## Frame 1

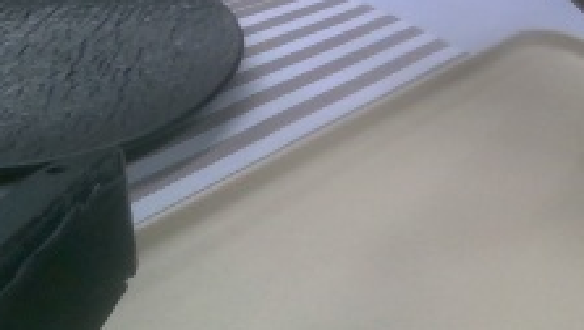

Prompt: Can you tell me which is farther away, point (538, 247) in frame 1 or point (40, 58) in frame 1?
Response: point (40, 58) in frame 1

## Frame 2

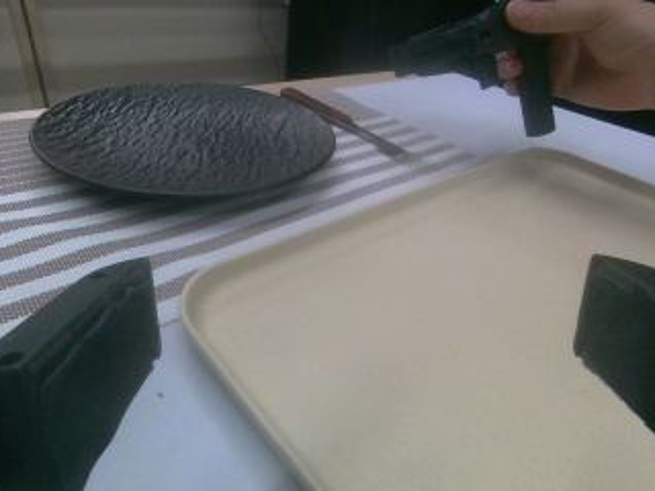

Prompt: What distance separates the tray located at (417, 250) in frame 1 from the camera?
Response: approximately 23.2 cm

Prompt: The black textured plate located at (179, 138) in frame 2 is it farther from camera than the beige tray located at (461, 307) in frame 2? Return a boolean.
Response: true

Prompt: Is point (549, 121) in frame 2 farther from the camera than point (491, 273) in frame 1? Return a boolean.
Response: true

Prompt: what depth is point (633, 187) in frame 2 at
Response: approximately 37.1 cm

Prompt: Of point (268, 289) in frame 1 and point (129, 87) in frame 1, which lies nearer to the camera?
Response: point (268, 289) in frame 1

